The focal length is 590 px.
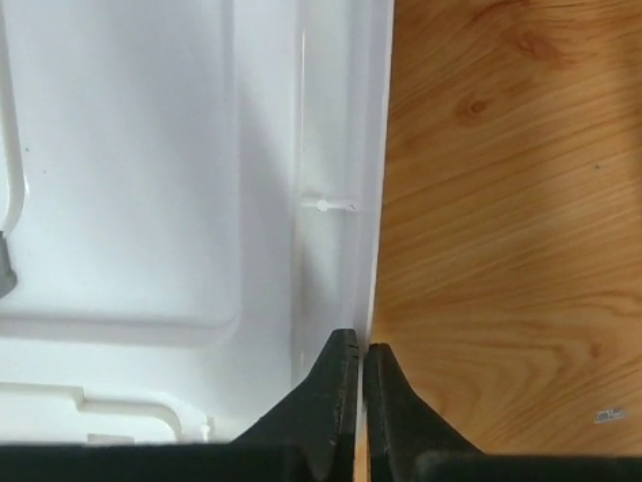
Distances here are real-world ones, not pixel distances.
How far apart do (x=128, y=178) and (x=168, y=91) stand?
0.03 metres

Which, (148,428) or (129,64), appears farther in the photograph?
(148,428)

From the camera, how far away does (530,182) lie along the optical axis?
0.14 metres

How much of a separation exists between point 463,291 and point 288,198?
51 millimetres

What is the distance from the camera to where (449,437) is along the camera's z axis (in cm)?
8.3

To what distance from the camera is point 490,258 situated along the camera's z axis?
0.15 m

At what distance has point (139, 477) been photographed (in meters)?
0.03

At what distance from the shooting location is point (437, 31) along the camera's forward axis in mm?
135

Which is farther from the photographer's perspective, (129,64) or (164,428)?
(164,428)

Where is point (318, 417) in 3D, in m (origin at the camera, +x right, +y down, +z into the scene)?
(0.000, 0.027, 0.090)

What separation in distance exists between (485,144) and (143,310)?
0.10 m

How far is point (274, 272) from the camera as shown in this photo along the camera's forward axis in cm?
15.1

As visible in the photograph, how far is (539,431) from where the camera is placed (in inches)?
6.36

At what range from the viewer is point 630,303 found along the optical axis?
5.85 inches

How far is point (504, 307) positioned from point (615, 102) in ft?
0.19

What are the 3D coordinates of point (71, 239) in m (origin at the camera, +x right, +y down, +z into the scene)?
(-0.065, 0.000, 0.159)

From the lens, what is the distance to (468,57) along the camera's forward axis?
0.14m

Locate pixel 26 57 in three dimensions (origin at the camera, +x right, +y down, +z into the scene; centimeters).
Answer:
(-6.9, -4.3, 14.6)

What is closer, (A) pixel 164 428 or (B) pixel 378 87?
(B) pixel 378 87

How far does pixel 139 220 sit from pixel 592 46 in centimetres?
11.8

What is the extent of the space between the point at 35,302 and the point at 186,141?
63mm
